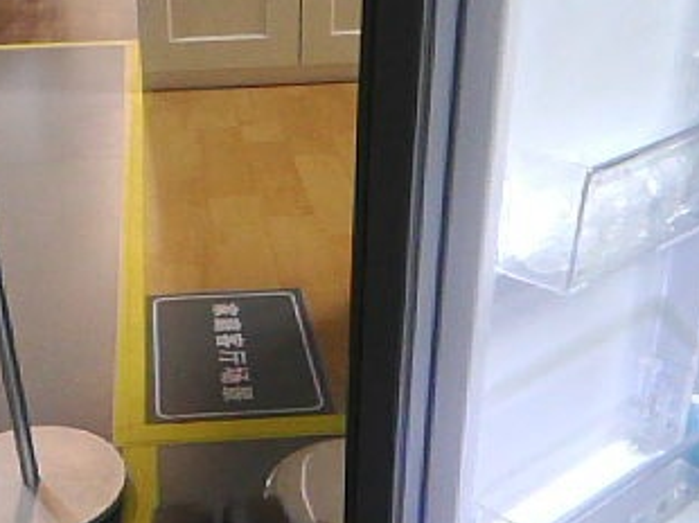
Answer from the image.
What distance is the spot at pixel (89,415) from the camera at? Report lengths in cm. 177.4 cm
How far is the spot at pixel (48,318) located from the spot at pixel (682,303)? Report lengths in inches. 54.9 in
